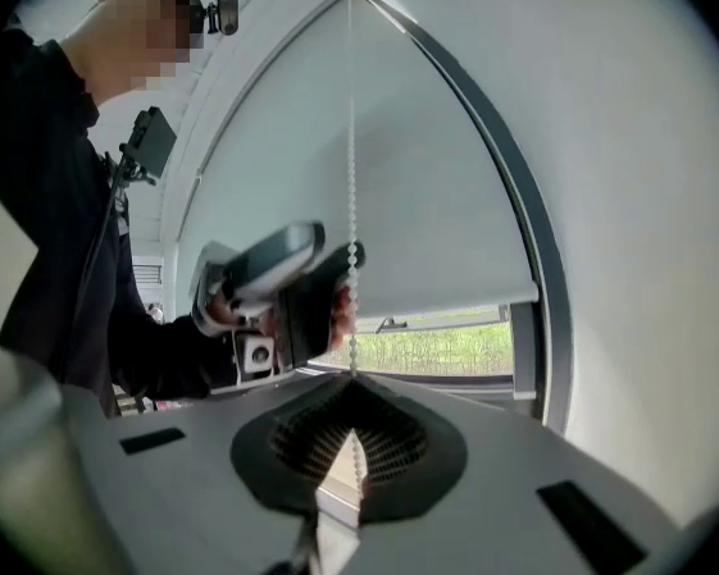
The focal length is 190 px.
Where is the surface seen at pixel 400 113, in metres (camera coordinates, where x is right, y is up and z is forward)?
(0.080, 0.330, 0.287)

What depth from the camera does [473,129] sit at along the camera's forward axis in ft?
0.734

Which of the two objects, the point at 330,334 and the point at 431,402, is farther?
the point at 330,334

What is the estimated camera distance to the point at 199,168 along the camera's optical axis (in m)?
1.172

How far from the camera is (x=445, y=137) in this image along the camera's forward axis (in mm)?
250

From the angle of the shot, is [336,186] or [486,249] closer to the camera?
[486,249]

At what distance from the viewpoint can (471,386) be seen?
264 millimetres

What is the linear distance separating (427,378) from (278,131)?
0.816m

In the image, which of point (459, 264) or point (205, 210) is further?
point (205, 210)

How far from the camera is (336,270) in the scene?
15.7cm

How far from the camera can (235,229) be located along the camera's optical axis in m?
0.684

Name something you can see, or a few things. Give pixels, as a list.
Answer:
- uncovered glass (445, 347)

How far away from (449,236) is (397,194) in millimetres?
112

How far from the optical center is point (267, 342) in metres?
0.155

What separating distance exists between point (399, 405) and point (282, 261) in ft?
0.346

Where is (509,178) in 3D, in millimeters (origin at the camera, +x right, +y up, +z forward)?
(204, 145, 202)

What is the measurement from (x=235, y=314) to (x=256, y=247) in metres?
0.067

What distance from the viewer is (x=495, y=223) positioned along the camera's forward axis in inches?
8.87
